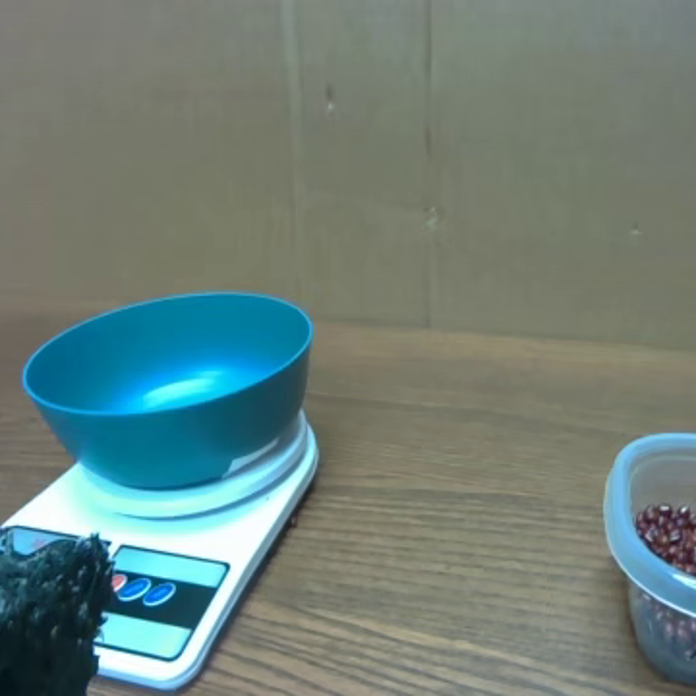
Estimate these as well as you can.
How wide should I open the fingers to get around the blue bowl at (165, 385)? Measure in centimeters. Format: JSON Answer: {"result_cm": 13.7}
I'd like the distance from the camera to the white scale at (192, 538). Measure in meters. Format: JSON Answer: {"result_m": 0.341}
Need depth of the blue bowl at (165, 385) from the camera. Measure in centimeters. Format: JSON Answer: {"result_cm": 45.1}
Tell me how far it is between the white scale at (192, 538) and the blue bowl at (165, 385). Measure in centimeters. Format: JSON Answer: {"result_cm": 14.6}
